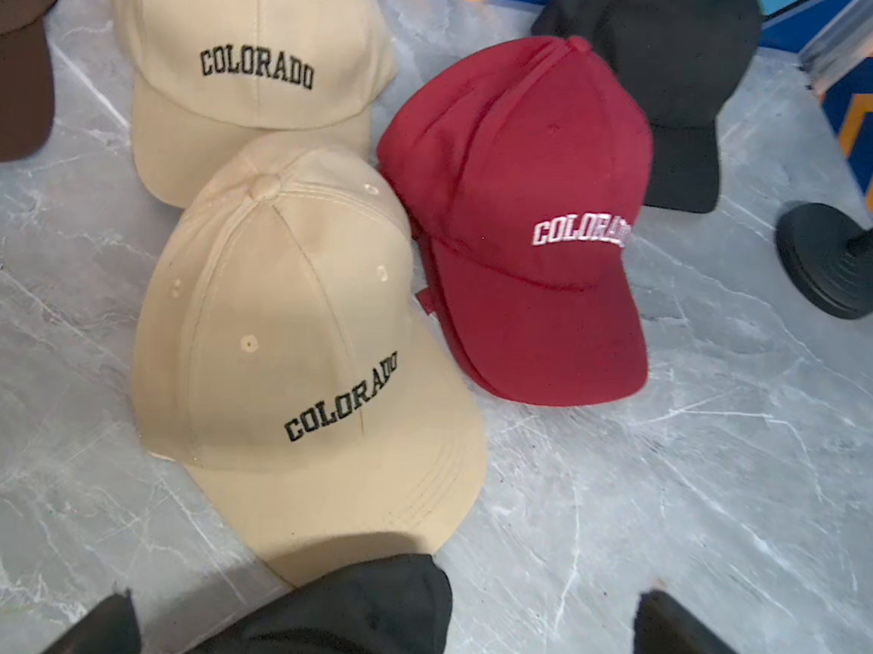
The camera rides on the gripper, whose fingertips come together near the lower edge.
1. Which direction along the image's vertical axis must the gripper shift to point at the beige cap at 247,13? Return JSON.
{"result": "up"}
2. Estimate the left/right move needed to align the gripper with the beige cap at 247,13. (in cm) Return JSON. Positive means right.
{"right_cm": -9.4}
